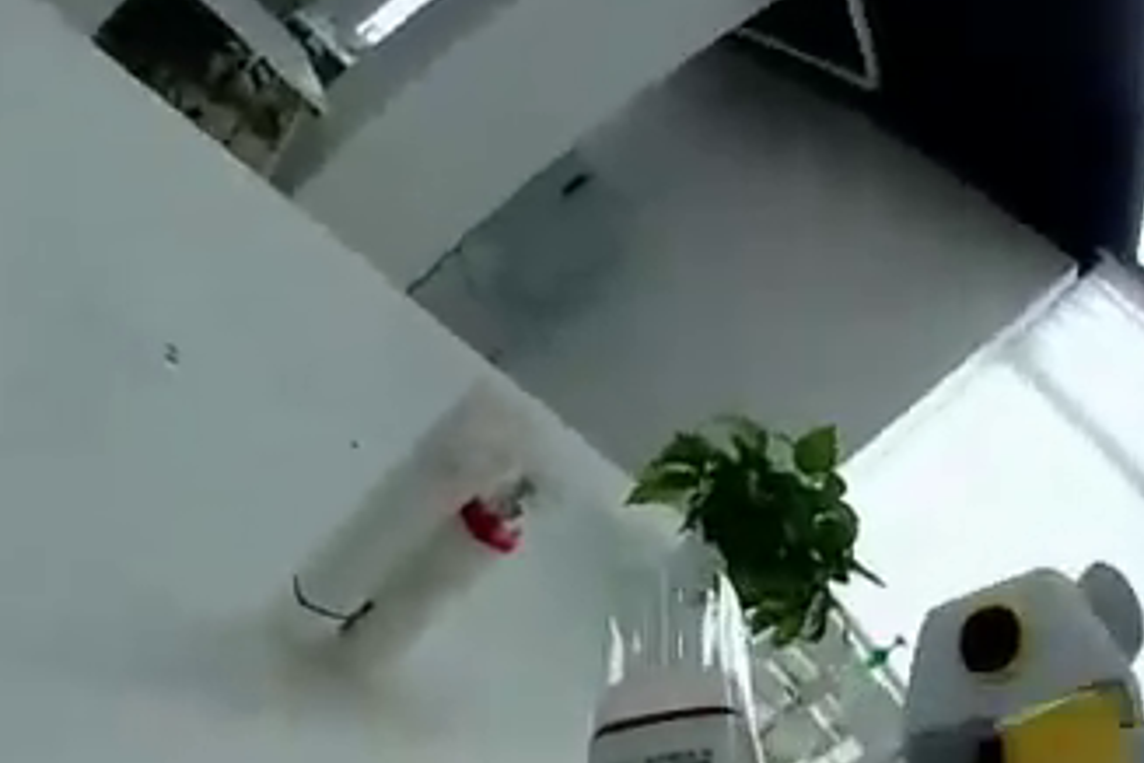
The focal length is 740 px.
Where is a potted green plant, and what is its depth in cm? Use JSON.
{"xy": [757, 491], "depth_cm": 105.8}
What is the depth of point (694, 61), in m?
3.522
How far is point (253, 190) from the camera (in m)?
0.813
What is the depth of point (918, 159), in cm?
288.3
